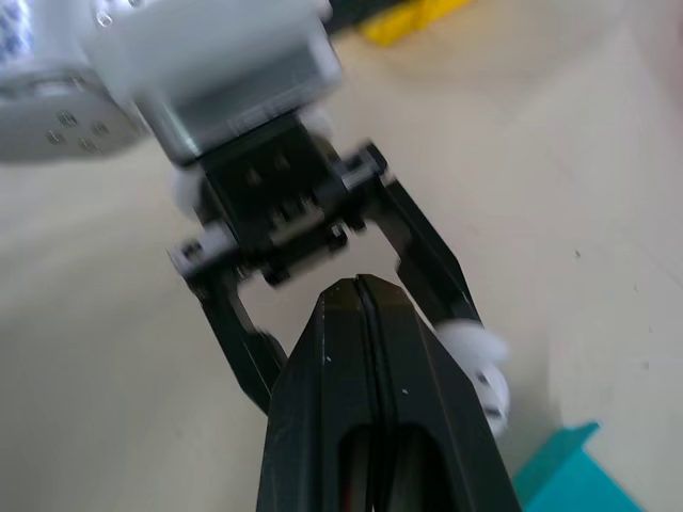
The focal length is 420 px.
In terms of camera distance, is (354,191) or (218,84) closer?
(218,84)

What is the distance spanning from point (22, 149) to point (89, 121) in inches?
1.31

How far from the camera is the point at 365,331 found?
7.2cm

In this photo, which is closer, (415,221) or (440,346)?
(440,346)

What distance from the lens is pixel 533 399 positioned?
200mm

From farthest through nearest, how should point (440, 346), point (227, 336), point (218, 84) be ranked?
point (227, 336)
point (218, 84)
point (440, 346)

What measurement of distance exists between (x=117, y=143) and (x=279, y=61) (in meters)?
0.08

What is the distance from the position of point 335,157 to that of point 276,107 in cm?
3.1

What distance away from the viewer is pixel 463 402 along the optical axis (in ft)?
0.20

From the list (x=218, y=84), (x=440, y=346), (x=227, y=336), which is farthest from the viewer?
(x=227, y=336)

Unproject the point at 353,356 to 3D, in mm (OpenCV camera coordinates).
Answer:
(3, 16, 66)

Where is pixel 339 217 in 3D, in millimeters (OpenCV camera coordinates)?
(2, -14, 149)

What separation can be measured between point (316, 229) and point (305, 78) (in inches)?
2.04

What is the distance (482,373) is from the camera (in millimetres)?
117

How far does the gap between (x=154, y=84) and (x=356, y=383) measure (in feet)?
0.26

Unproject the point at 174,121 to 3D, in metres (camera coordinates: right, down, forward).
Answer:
(-0.040, -0.034, 0.106)

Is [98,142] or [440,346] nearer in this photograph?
[440,346]

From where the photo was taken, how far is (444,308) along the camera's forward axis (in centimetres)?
13.3

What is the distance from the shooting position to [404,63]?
0.31 metres

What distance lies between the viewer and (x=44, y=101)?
12.2 cm

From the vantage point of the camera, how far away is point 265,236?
0.424ft

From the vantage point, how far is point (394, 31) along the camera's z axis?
1.029ft
